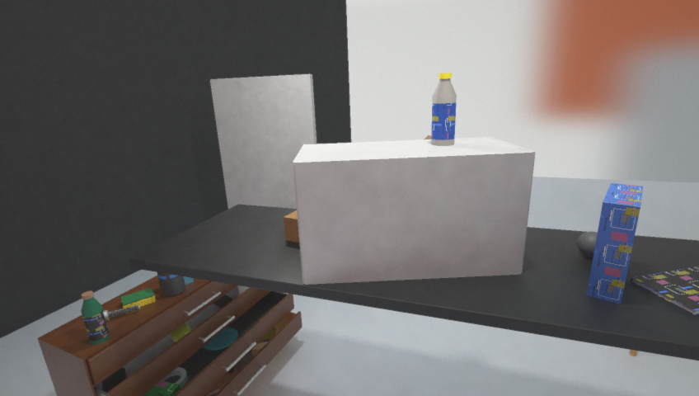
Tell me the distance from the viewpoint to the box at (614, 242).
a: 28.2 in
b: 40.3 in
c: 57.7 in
a
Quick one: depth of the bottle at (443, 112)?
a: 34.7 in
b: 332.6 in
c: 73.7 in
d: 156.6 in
a
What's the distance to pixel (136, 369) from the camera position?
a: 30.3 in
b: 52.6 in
b
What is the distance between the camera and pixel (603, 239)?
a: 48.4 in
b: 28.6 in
b
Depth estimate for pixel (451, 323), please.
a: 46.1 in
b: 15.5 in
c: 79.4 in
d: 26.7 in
c
